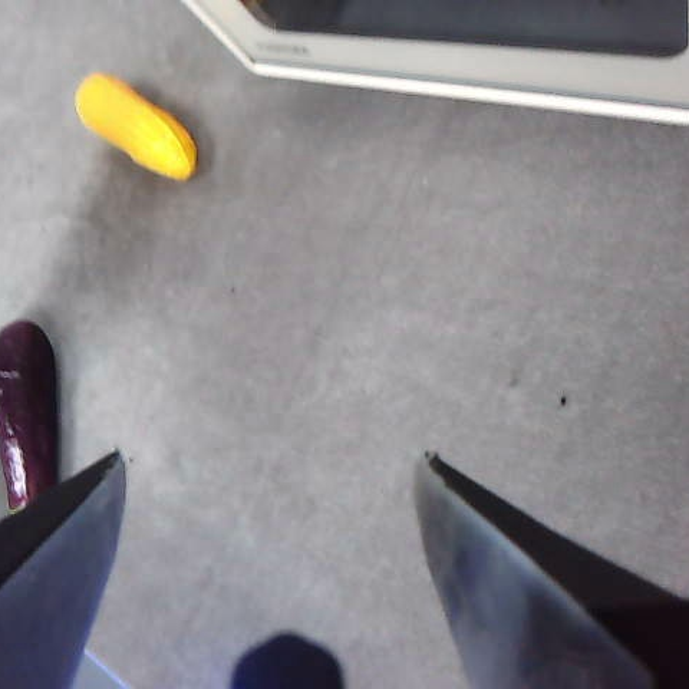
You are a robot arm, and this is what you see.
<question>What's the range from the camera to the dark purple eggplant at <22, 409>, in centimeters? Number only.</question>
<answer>45.7</answer>
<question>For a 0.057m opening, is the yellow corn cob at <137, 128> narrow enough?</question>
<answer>yes</answer>
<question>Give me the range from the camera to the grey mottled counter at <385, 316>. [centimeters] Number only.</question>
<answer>36.7</answer>
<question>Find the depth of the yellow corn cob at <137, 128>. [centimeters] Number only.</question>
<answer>46.0</answer>
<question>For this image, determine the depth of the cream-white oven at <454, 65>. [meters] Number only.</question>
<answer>0.328</answer>
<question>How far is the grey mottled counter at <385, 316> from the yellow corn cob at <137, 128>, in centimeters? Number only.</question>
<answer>23.1</answer>
